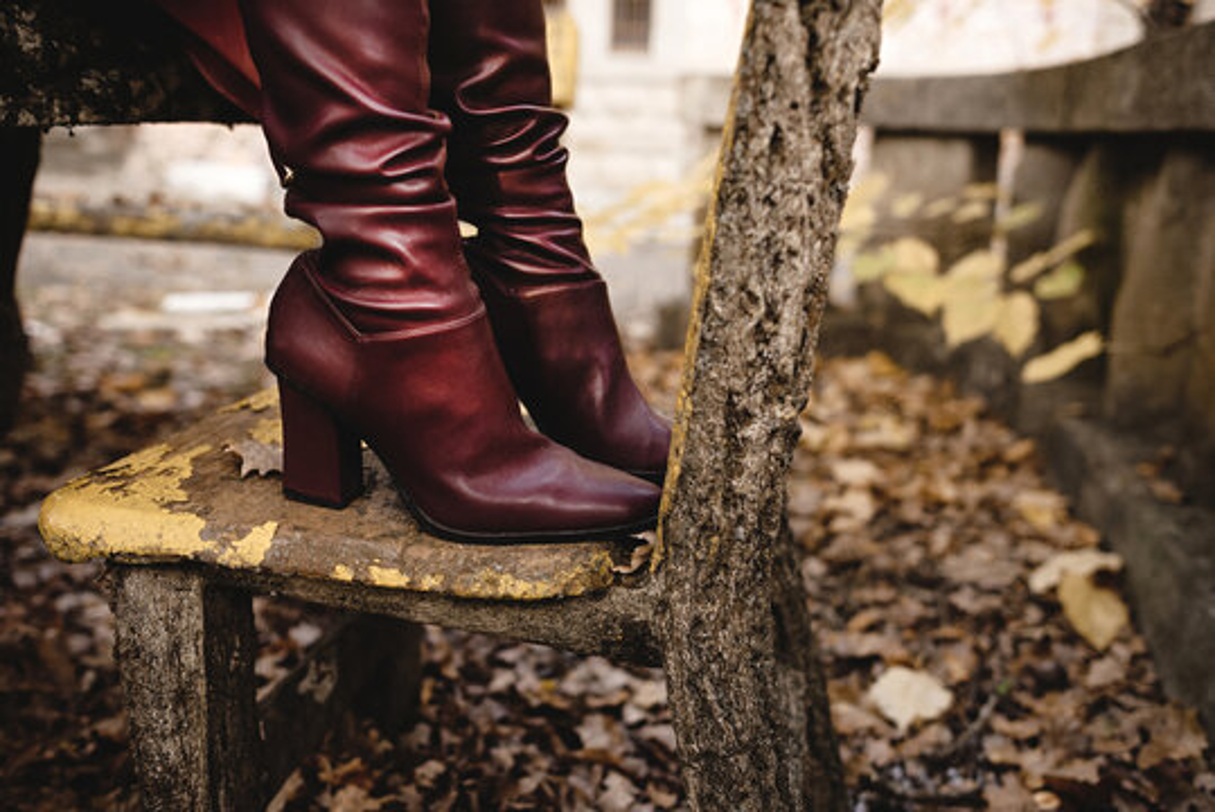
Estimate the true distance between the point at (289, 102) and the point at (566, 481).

28.2cm.

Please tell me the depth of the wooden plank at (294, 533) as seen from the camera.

79.4cm.

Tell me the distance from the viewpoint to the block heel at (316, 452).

82.9cm.

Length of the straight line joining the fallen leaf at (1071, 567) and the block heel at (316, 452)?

98.4cm.

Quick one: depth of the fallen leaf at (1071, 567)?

148.1cm.

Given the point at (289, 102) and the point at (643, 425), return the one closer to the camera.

The point at (289, 102).

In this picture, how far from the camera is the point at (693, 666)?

76.6cm.

